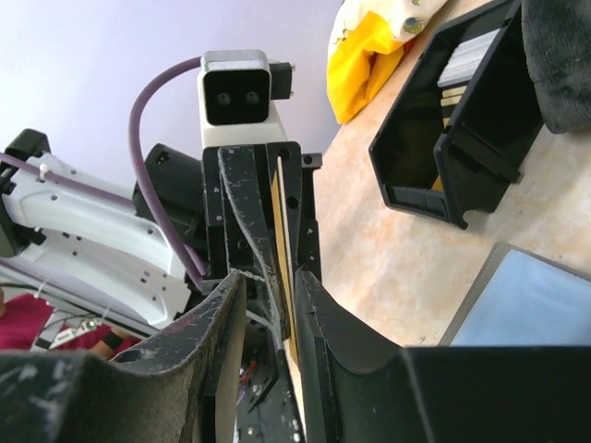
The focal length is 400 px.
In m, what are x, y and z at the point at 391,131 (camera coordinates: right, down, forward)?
(0.095, -0.089, 0.399)

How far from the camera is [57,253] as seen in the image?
441 mm

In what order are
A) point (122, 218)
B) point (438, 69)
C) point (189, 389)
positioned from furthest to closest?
point (438, 69)
point (122, 218)
point (189, 389)

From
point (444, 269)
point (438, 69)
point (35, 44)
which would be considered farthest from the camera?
point (35, 44)

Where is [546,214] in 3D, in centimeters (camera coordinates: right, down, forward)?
(17.6, -0.5, 28.3)

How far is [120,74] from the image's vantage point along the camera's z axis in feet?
2.37

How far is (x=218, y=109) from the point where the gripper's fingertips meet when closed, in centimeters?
14.8

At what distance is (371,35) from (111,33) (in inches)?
17.94

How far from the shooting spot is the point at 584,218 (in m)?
0.26

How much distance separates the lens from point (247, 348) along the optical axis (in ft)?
1.89

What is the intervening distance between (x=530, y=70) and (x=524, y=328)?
16.5cm

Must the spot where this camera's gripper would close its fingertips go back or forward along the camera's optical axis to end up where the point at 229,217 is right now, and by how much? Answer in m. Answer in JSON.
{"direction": "forward", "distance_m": 0.099}

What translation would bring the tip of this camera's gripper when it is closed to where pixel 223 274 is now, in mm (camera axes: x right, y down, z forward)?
(-39, 14, 116)

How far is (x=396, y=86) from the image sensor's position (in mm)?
629

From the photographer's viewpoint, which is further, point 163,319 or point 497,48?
point 163,319

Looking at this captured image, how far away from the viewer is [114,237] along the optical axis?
38.2cm

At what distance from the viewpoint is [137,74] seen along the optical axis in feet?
2.39

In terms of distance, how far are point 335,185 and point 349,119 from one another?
5.97 inches

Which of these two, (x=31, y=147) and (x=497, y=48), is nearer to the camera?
(x=497, y=48)

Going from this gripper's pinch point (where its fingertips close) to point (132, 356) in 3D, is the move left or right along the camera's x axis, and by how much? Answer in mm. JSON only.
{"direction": "left", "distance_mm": 21}

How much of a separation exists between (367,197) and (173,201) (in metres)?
0.29

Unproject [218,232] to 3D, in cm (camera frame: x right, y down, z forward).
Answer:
(-5.1, 0.7, 26.1)

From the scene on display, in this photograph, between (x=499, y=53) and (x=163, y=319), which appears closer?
(x=499, y=53)

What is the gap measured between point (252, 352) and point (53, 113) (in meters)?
0.57

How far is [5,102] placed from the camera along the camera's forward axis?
695 millimetres

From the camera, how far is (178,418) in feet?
0.18

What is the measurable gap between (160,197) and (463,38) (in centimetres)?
31.7
